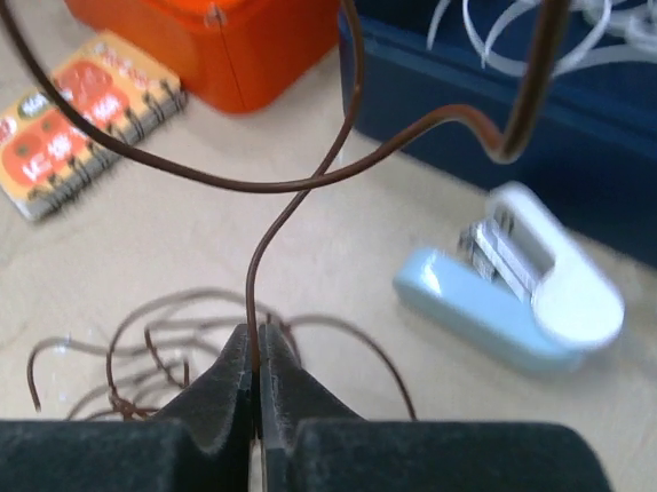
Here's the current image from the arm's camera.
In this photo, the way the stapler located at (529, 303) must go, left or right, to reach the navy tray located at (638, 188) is right.
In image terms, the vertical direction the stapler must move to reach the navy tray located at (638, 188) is up.
